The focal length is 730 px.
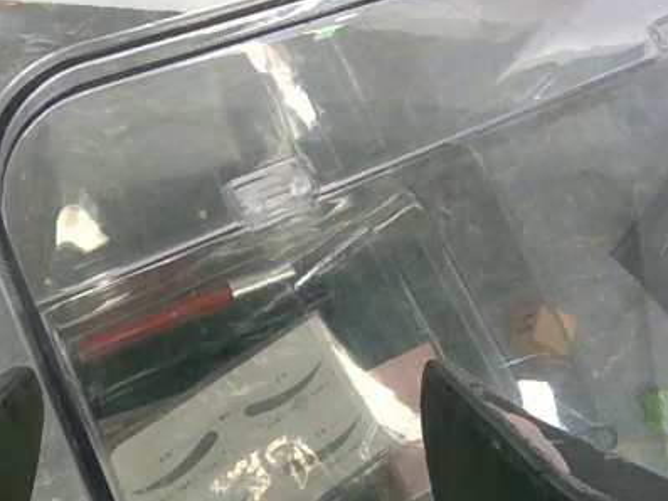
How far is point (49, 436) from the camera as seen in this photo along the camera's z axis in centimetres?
40.4

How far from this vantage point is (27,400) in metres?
0.129

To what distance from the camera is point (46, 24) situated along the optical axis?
48.1 centimetres

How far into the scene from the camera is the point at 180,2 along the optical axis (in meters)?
0.529

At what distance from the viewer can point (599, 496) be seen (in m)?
0.084

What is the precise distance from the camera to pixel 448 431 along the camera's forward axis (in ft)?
0.425
